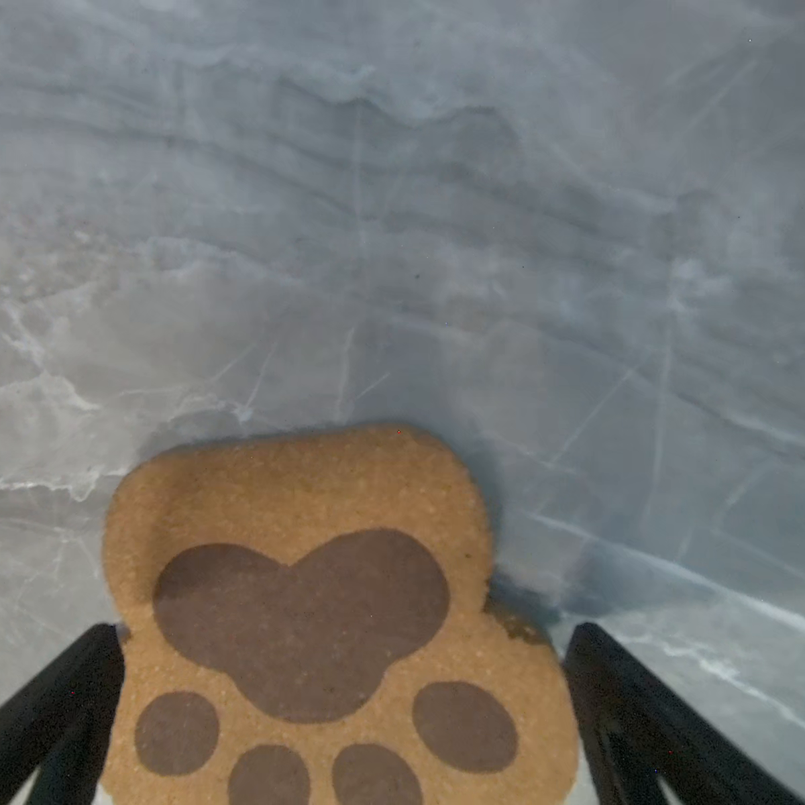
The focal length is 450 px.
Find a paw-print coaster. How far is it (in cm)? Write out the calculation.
Position in the image: (327, 675)
Edges: (122, 615), (512, 615)
Size in pixels = 512 - 122 = 390 px
Physical size ≈ 9.1 cm
Distance = focal length · physical size / size in pixels = 450 · 9.1 / 390 = 10.5 cm
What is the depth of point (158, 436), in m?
0.109
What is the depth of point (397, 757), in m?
0.105
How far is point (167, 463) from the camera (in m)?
0.104
